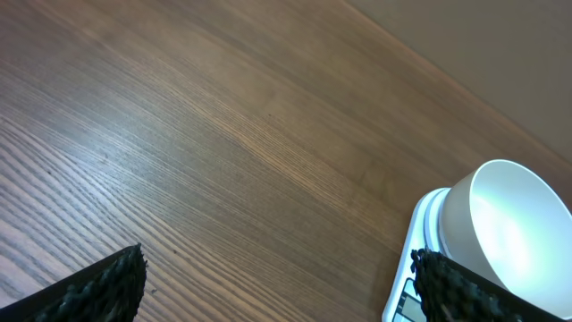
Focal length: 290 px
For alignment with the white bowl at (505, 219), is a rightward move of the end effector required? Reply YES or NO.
YES
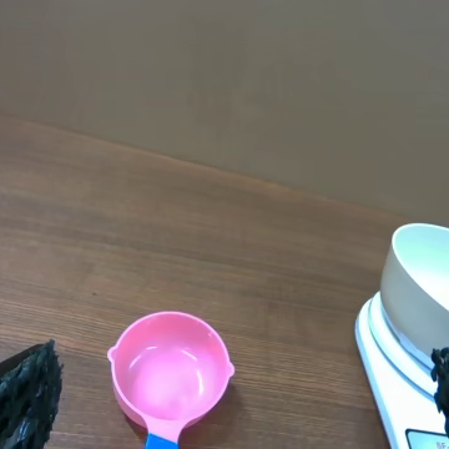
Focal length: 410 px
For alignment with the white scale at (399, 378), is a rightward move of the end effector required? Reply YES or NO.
YES
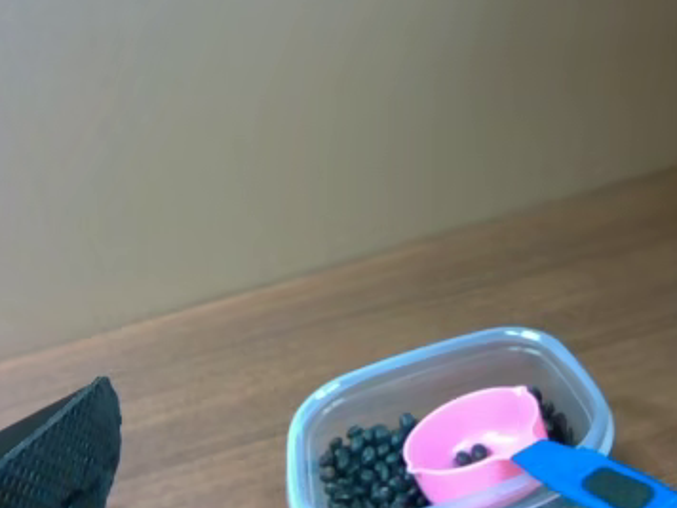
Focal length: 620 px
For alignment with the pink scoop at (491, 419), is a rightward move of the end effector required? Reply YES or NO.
YES
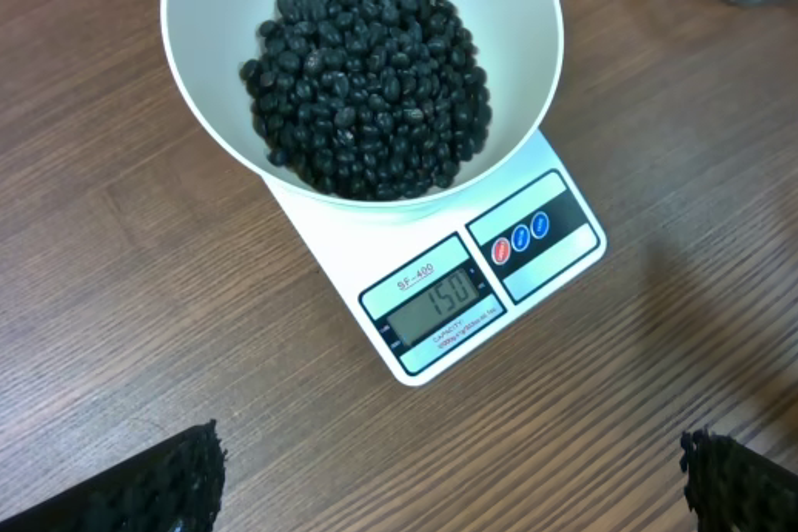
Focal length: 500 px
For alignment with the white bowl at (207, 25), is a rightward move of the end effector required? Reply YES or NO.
NO
